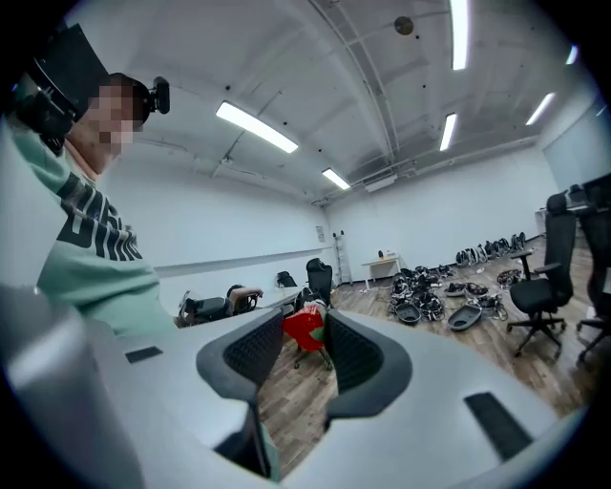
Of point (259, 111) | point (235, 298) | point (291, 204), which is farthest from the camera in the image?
point (291, 204)

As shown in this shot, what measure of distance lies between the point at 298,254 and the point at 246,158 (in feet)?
8.513

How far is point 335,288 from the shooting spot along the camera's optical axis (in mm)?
4696

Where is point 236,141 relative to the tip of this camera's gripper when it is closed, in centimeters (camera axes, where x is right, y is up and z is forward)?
(-99.4, 147.3, 160.5)

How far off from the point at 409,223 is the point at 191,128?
545.4 cm

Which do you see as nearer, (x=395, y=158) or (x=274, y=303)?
(x=274, y=303)

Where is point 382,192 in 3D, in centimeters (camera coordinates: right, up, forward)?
(250.3, 158.6, 428.4)

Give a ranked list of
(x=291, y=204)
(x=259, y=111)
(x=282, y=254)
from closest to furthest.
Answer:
(x=259, y=111) → (x=282, y=254) → (x=291, y=204)

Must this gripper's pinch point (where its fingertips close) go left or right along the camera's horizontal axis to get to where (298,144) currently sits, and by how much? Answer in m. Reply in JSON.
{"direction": "left", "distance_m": 0.109}

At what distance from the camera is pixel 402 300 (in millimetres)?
2028

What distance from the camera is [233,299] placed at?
1000 millimetres

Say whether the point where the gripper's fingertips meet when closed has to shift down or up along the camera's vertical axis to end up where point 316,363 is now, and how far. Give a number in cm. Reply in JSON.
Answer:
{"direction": "down", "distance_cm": 138.6}

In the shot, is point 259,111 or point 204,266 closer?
point 259,111

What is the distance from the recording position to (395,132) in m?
2.430

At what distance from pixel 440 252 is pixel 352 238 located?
280.7 centimetres

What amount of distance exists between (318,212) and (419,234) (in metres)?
3.382

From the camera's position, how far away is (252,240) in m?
2.828

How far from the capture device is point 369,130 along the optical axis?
2.485m

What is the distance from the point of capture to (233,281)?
236.1 centimetres

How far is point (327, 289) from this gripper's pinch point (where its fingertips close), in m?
1.636

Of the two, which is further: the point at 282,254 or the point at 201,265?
the point at 282,254

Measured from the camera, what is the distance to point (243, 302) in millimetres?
1056

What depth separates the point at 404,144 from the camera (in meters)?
2.892

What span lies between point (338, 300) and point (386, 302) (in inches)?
49.38

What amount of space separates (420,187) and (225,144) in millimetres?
5064

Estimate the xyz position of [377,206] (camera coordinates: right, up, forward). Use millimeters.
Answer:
(2353, 1118, 4398)

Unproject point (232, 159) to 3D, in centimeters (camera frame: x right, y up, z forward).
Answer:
(-114.4, 125.6, 192.8)
